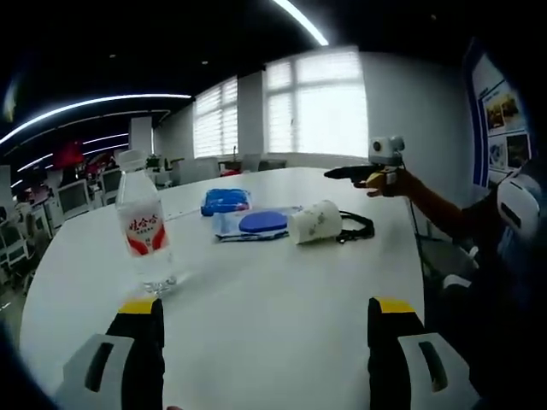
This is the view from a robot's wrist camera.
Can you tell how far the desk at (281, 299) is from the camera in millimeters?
194
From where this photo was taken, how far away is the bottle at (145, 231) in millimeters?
156
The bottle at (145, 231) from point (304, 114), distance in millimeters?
2748
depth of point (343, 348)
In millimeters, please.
122
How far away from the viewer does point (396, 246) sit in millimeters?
287
